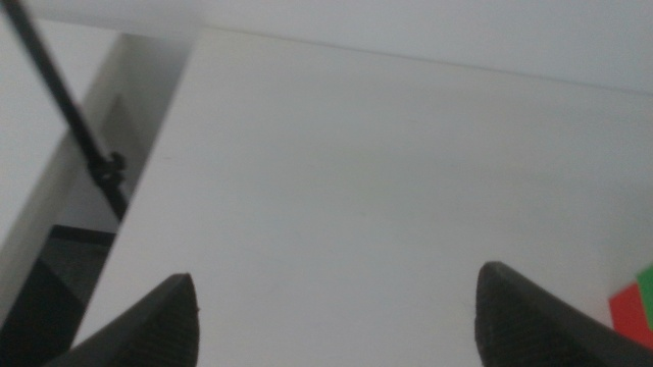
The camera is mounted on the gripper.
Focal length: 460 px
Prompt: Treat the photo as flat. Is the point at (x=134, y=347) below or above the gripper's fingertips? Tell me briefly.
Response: The point at (x=134, y=347) appears below the gripper's fingertips in the photo.

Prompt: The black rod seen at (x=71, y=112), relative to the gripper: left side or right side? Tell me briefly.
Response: Left, as far as I can tell.

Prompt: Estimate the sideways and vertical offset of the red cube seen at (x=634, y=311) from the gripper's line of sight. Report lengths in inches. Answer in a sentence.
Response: The move is 10.7in right and 7.4in down.

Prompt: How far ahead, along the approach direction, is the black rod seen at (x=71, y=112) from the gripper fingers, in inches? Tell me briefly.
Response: About 13.7in along the axis.

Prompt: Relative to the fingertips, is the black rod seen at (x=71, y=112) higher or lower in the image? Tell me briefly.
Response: In the image, the black rod seen at (x=71, y=112) appears higher than the fingertips.

